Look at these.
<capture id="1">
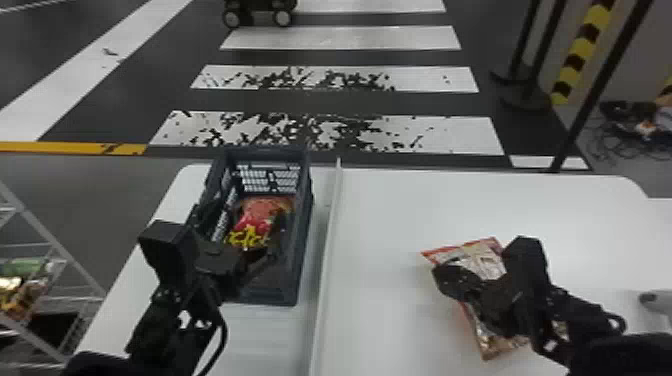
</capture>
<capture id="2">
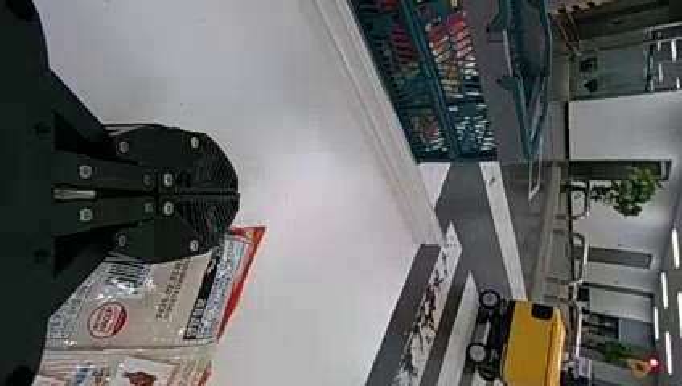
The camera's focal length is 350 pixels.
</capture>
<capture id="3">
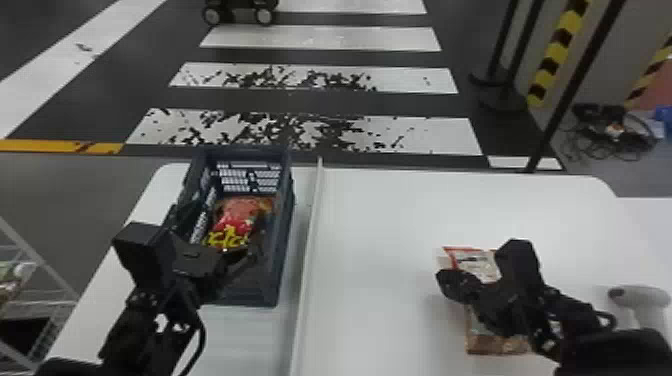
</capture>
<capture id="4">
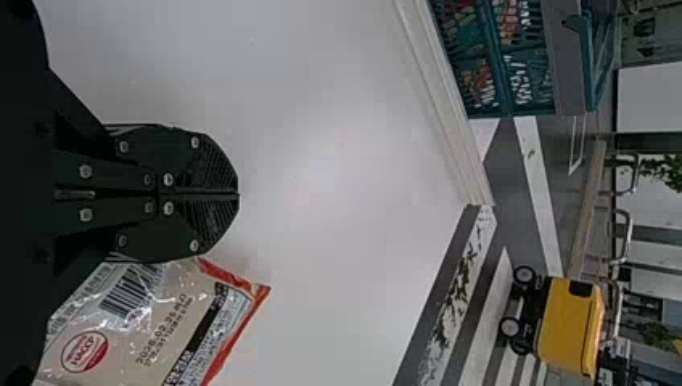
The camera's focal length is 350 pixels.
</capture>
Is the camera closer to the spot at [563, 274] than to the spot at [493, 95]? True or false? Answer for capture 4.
false
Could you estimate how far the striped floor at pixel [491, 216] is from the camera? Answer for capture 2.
approx. 3.68 m
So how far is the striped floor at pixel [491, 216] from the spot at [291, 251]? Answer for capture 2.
approx. 3.71 m
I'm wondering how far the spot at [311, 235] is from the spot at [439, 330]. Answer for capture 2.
approx. 2.62 m
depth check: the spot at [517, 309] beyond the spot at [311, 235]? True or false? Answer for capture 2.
true
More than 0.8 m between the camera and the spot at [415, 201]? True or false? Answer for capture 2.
false
